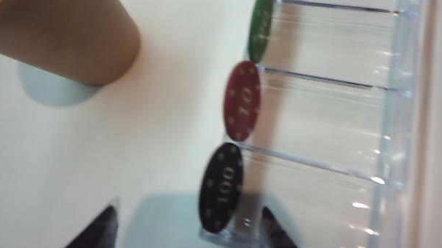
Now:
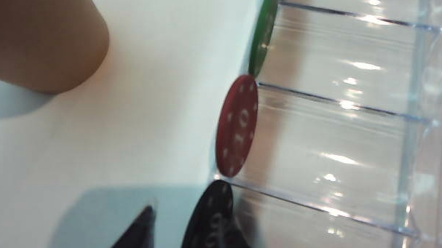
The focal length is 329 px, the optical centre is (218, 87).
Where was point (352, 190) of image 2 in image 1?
[340, 150]
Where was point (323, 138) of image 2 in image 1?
[316, 110]
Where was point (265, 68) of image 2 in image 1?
[266, 55]
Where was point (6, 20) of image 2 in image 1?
[66, 30]
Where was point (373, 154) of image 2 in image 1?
[358, 120]
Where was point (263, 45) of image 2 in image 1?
[260, 36]
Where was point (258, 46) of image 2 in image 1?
[253, 37]
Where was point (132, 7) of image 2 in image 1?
[157, 13]
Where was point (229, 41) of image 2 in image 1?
[236, 35]
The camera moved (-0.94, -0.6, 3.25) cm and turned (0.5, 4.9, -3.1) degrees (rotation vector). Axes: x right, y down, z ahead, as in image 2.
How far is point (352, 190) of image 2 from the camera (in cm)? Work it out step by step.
In image 1: (340, 150)
Lens distortion: small
Corrected for the turn = (340, 150) rotated by (-0.5, -4.9, 3.1) degrees = (306, 157)
Shift in x = 306 - 352 = -46 px
Pixels from centre = 306 - 218 = 88 px
Depth = (focal length * move right - pixels from centre * move ahead) / shift = (329 * (-0.94) - 88 * 3.25) / (-46) = (-309.26 - 286) / (-46) = -595.26 / (-46) = 12.9 cm
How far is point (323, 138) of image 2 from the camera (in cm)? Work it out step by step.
In image 1: (316, 110)
Lens distortion: small
Corrected for the turn = (316, 110) rotated by (-0.5, -4.9, 3.1) degrees = (285, 117)
Shift in x = 285 - 323 = -38 px
Pixels from centre = 285 - 218 = 67 px
Depth = (focal length * move right - pixels from centre * move ahead) / shift = (329 * (-0.94) - 67 * 3.25) / (-38) = (-309.26 - 217.75) / (-38) = -527.01 / (-38) = 13.9 cm
